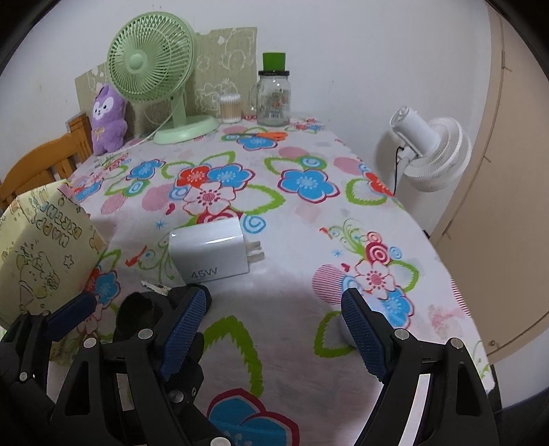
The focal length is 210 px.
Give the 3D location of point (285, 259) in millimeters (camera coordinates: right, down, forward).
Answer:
(11, 21, 187)

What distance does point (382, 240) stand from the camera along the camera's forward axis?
20.3cm

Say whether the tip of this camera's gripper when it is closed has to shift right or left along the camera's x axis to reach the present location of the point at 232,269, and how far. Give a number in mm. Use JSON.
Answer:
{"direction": "left", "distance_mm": 33}

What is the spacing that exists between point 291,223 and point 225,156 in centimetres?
19.5

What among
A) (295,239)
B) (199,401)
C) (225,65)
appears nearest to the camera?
(199,401)

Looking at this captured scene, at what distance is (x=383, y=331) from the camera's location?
0.074m

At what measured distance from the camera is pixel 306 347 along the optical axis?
132 millimetres

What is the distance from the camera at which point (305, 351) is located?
0.130m

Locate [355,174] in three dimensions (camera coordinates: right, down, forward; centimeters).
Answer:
(12.8, -9.4, 29.9)

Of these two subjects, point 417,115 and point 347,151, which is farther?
point 417,115

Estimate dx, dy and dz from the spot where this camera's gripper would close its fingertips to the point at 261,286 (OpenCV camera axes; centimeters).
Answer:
(-1.0, 0.5, 3.8)

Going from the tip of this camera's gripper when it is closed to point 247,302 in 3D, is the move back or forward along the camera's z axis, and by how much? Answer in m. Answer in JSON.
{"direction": "forward", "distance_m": 0.029}

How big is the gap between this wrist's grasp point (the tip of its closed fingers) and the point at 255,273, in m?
0.050

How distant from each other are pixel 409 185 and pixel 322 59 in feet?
2.210

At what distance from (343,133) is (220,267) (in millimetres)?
652

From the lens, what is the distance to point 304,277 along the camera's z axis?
17.4 cm

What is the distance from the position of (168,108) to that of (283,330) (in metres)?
0.640

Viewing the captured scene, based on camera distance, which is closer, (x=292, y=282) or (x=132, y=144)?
(x=292, y=282)

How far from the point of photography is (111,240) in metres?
0.201

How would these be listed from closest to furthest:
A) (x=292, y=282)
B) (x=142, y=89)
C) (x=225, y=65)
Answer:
(x=292, y=282) < (x=142, y=89) < (x=225, y=65)

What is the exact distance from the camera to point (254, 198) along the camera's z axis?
250mm

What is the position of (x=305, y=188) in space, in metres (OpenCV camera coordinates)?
(0.041, -0.060, 0.265)

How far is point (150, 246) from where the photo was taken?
19.6 cm

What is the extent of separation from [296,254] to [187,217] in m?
0.128

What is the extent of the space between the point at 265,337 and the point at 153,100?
1.532ft

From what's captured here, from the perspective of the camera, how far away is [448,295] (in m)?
0.151

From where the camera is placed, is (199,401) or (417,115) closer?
(199,401)
